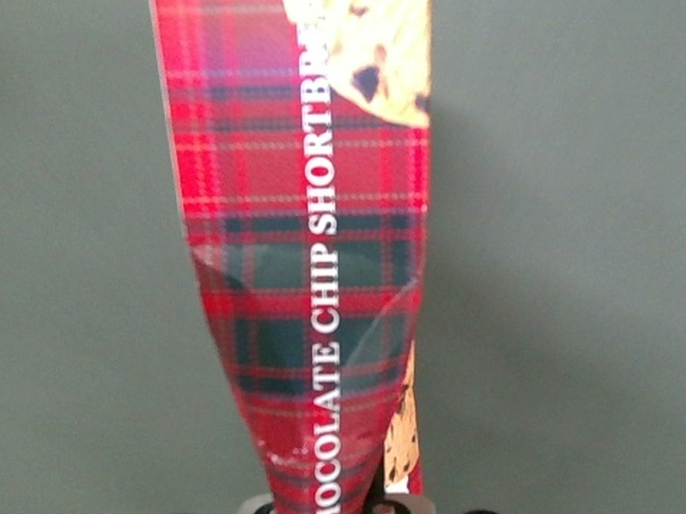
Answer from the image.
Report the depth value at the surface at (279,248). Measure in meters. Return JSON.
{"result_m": 0.079}
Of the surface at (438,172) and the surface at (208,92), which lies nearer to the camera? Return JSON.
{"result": "surface at (208,92)"}
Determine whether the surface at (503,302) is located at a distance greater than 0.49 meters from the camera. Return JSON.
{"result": false}
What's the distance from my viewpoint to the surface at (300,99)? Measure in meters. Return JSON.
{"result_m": 0.075}
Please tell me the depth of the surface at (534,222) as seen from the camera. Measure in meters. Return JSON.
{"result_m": 0.211}
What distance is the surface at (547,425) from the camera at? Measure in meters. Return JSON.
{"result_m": 0.229}
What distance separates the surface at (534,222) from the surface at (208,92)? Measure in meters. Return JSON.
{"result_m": 0.164}
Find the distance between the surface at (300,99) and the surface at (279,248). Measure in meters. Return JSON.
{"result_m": 0.020}
